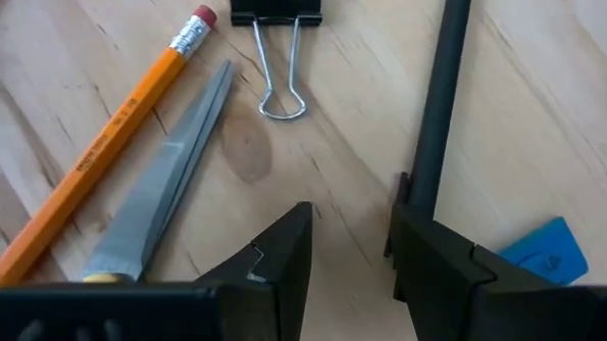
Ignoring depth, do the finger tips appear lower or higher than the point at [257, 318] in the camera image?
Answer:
higher
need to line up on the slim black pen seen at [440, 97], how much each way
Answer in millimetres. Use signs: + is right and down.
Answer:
(+29, -37)
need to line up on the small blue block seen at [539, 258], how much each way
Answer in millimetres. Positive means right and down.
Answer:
(+64, +16)
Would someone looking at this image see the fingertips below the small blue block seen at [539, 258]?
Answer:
no
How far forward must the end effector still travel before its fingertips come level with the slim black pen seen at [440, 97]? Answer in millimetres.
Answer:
22
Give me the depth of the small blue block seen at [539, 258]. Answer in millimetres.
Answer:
116
